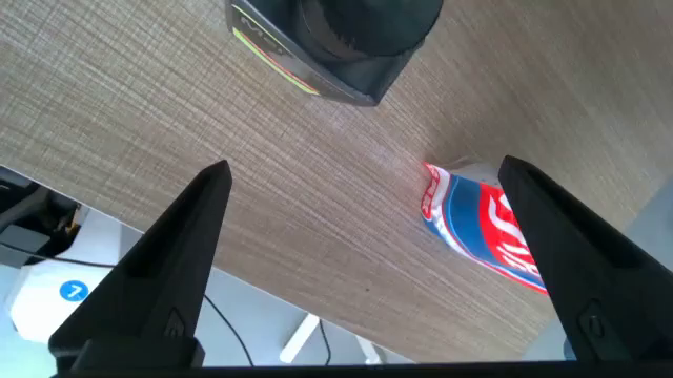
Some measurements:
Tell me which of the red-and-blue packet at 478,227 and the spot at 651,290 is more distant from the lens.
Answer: the red-and-blue packet at 478,227
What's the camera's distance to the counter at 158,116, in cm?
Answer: 19.0 centimeters
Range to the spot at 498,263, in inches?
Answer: 7.5 inches
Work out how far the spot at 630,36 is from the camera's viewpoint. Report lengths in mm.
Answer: 282 millimeters
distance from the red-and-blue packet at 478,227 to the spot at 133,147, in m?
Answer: 0.197 meters
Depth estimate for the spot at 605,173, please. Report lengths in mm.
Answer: 322 millimeters
